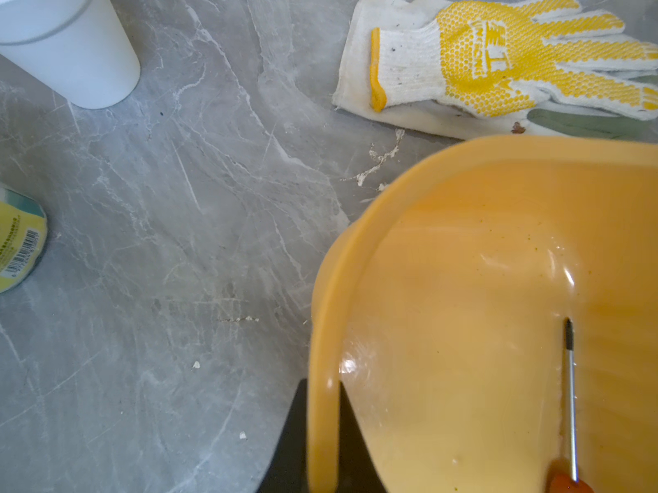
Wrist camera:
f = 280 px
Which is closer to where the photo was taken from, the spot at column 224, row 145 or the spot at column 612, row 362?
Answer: the spot at column 612, row 362
